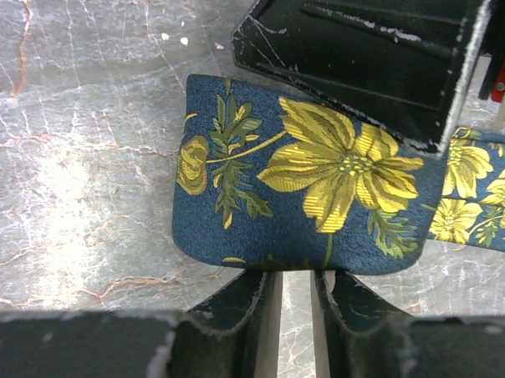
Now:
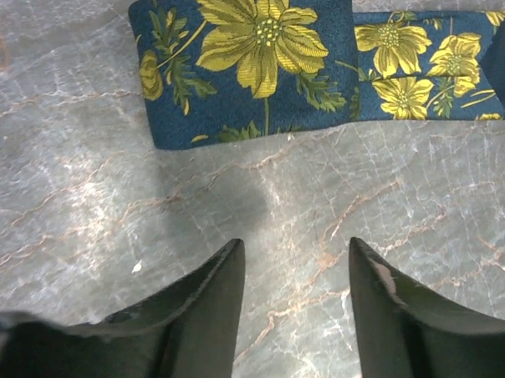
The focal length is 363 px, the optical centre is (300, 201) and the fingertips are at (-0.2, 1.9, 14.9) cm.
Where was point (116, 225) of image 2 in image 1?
[94, 301]
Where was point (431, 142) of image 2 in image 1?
[463, 267]
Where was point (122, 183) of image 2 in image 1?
[116, 253]
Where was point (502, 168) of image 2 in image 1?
out of view
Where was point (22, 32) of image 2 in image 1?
[50, 59]
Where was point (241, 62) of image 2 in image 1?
[313, 187]
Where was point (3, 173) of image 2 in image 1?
out of view
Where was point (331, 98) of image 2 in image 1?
[402, 243]
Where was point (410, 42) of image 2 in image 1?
[472, 163]
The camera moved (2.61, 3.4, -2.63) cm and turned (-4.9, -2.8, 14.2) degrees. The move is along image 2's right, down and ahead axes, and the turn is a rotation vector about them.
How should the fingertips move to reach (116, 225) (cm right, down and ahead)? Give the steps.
Same point in image 1: (94, 301)
Lens distortion: small
Corrected for the turn = (94, 301) rotated by (4.9, 2.8, -14.2) degrees = (147, 309)
Shift in y = 309 - 225 = 84 px
Pixels from centre = 309 - 201 = 108 px
Depth = (focal length * move down - pixels from centre * move ahead) / shift = (363 * 3.4 - 108 * (-2.63)) / 84 = (1234.2 - (-284.04)) / 84 = 1518.24 / 84 = 18.1 cm
Right of the camera = (x - centre x) * depth / focal length = (116 - 300) * 18.1 / 363 = -9.2 cm
Down from the camera = (y - centre y) * depth / focal length = (225 - 201) * 18.1 / 363 = 1.2 cm
Offset = (right, down, depth) - fingertips = (-9.2, 1.2, 18.1) - (-0.2, 1.9, 14.9) = (-9.0, -0.7, 3.2) cm
Would closing now pinch that exact spot? no
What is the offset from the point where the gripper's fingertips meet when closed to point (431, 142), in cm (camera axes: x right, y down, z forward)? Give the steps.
Same point in image 1: (463, 267)
Lens distortion: small
Corrected for the turn = (463, 267) rotated by (4.9, 2.8, -14.2) degrees = (491, 192)
Shift in x = 491 - 431 = 60 px
Pixels from centre = 491 - 300 = 191 px
Depth = (focal length * move right - pixels from centre * move ahead) / shift = (363 * 2.61 - 191 * (-2.63)) / 60 = (947.43 - (-502.33)) / 60 = 1449.76 / 60 = 24.2 cm
Right of the camera = (x - centre x) * depth / focal length = (431 - 300) * 24.2 / 363 = 8.7 cm
Down from the camera = (y - centre y) * depth / focal length = (142 - 201) * 24.2 / 363 = -3.9 cm
Offset = (right, down, depth) - fingertips = (8.7, -3.9, 24.2) - (-0.2, 1.9, 14.9) = (8.9, -5.8, 9.3) cm
Would closing now pinch that exact spot? no
